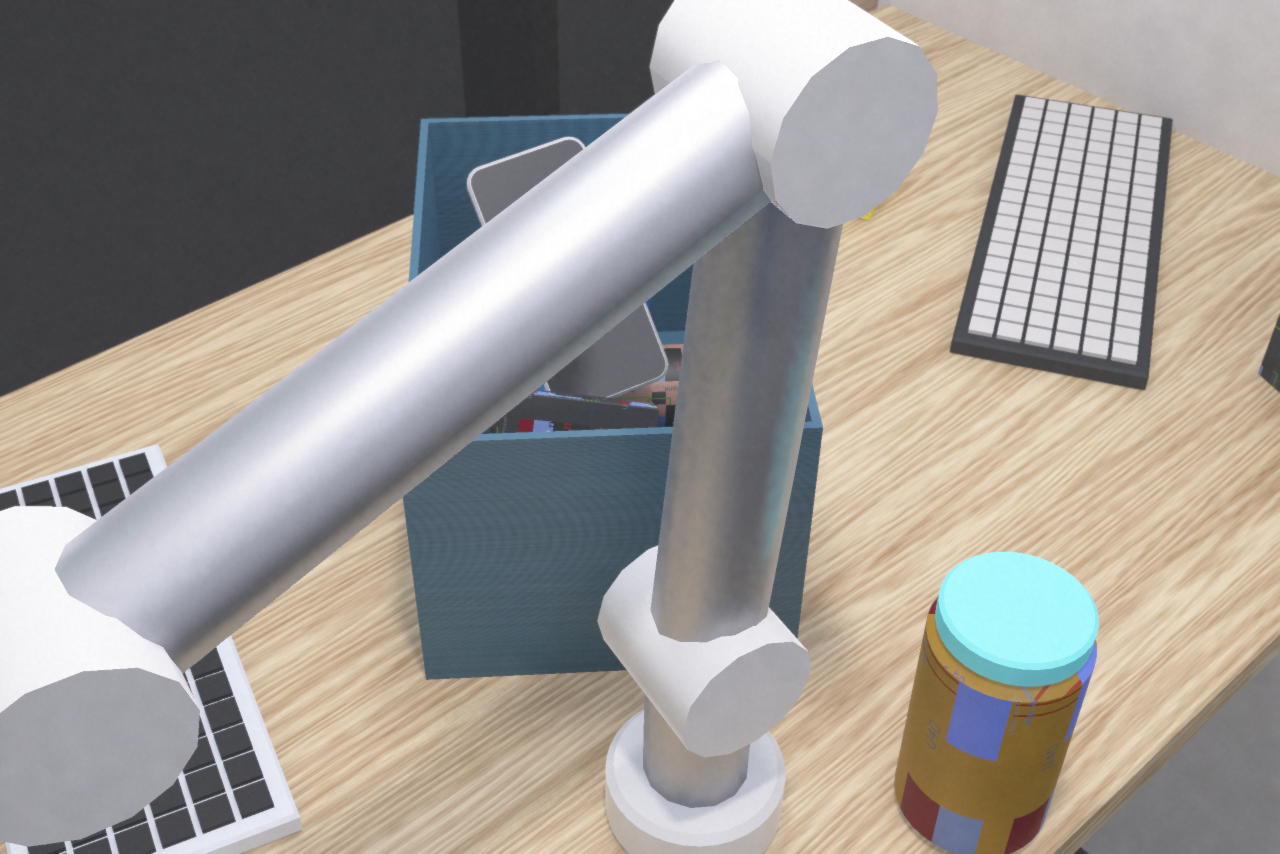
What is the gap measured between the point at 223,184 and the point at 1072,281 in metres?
2.138

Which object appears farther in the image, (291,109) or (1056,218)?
(291,109)

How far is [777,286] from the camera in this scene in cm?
52.2

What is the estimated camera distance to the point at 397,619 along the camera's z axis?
84.1 cm

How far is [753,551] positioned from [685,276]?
0.433 meters

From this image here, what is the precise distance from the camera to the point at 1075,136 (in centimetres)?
121.7

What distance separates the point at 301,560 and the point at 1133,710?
520 millimetres

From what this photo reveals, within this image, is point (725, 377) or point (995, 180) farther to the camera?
point (995, 180)

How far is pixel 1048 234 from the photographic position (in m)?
1.109

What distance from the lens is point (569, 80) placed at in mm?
3188

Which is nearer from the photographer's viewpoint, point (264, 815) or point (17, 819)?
point (17, 819)

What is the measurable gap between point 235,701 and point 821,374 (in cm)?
44.2

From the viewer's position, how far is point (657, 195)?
46.3 cm

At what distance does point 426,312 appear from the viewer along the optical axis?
44.8 centimetres

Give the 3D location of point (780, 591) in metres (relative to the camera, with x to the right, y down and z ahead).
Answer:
(0.073, 0.086, 0.783)

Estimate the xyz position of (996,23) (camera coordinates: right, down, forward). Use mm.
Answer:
(320, -362, 1349)

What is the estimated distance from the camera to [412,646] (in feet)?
2.711

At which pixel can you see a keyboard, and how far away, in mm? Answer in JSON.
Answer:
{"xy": [1070, 244], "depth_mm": 1105}
